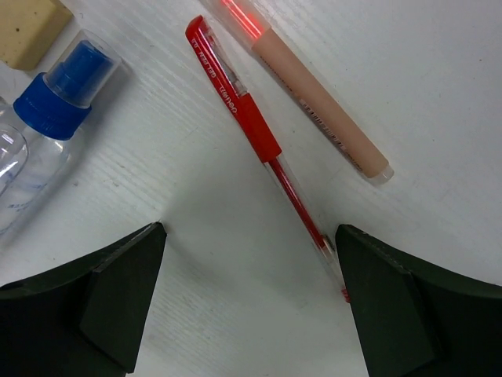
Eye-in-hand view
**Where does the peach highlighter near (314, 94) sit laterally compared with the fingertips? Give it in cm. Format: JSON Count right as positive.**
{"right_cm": 2.7}

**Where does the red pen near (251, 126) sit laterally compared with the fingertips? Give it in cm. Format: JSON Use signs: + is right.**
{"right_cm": 0.1}

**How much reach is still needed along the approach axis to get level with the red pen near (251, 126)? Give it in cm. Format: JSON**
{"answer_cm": 2.6}

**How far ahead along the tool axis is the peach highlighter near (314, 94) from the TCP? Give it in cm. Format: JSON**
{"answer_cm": 3.1}

